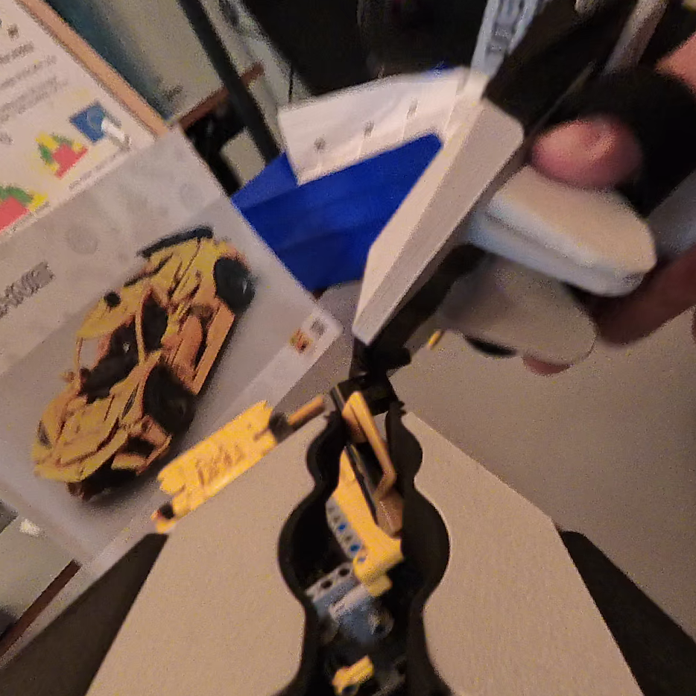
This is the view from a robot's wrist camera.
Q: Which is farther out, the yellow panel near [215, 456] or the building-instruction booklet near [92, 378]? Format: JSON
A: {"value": "building-instruction booklet"}
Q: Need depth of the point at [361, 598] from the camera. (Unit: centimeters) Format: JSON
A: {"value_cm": 20.2}
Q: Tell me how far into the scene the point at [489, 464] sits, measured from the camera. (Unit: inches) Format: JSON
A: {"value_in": 11.6}
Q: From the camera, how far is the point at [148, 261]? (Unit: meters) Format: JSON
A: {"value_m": 0.440}
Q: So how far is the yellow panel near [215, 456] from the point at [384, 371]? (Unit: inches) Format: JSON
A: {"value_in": 6.6}
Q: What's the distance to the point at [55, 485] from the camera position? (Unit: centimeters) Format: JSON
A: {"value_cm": 35.9}
